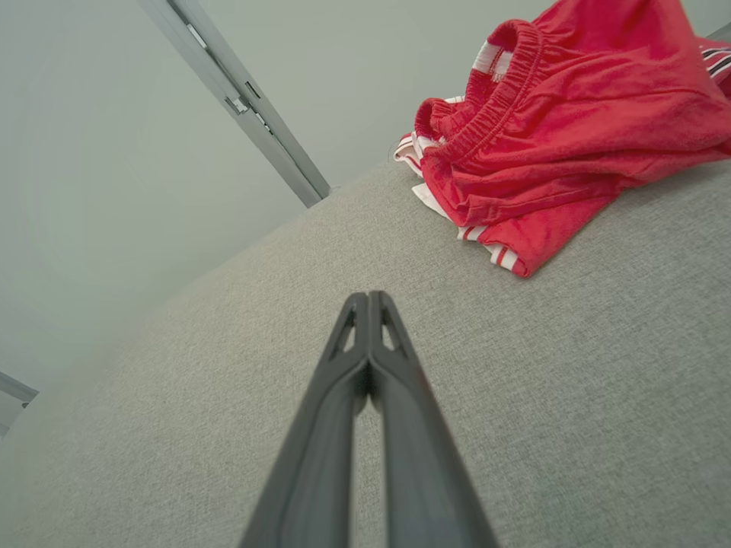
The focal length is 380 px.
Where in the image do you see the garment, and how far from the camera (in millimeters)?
(576, 115), 213 millimeters

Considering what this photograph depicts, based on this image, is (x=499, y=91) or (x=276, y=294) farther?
(x=276, y=294)

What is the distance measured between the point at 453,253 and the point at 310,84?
555 mm

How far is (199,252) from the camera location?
0.815 metres

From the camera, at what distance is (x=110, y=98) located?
0.618 meters

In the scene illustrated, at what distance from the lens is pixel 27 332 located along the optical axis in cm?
85.6

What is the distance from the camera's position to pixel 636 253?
19.1 cm

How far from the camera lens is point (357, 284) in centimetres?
28.7

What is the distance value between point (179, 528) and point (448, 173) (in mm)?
304

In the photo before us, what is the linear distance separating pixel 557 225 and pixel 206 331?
0.318 m

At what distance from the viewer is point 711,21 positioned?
28.72 inches

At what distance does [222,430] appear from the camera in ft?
0.848

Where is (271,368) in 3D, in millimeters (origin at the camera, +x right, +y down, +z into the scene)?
(-69, 70, 274)

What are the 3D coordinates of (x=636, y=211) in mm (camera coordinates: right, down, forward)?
(150, -35, 207)

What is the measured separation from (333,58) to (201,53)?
8.85 inches

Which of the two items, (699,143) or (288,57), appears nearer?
(699,143)

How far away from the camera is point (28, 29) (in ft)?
1.766

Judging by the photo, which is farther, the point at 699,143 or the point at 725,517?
the point at 699,143
